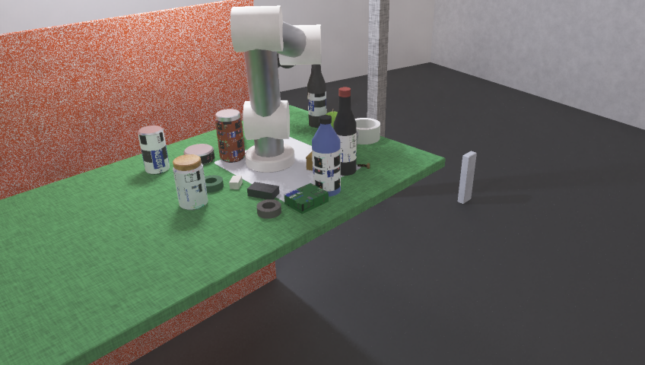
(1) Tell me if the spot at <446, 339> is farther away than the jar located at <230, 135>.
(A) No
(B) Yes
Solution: B
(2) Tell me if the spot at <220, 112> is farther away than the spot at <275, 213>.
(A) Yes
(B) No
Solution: A
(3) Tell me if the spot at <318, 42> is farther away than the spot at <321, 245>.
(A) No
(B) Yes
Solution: A
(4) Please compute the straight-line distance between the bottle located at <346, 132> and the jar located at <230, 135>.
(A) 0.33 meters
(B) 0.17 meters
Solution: A
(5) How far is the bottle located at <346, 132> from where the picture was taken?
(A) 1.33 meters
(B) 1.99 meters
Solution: A
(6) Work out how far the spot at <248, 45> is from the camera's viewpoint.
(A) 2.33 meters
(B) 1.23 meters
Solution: B
